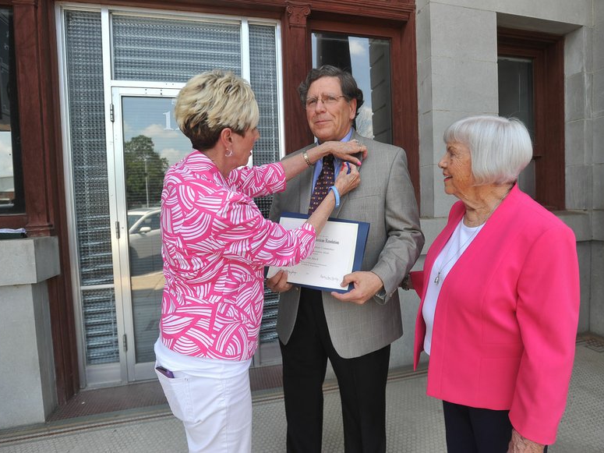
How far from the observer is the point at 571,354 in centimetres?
124

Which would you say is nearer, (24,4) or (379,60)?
(24,4)

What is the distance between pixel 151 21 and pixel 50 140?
1210 millimetres

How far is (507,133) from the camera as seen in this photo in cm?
140

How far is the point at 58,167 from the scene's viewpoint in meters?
3.02

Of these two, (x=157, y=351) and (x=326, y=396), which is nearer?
(x=157, y=351)

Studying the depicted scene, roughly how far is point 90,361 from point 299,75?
9.42 feet

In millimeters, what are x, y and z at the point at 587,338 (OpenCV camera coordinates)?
(2832, 1114, 4022)

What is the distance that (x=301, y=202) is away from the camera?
1923mm

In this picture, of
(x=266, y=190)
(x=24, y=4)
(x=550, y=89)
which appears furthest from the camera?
(x=550, y=89)

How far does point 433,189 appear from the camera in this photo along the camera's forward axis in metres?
3.36

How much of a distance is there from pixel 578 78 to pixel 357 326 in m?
3.82

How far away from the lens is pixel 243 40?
10.9 ft

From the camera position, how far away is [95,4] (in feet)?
9.89

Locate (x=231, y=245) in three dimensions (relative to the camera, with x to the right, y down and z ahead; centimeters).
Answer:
(-23, 6, 134)

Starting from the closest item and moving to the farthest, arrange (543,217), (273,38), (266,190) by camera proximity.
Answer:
(543,217) → (266,190) → (273,38)

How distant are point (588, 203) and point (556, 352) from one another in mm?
3555

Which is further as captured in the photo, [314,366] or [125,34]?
[125,34]

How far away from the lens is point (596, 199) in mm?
3983

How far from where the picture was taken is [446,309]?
145 cm

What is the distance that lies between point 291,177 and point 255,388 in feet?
6.70

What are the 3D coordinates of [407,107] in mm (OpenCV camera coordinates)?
(922, -1046, 3544)

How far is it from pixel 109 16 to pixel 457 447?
11.7 feet
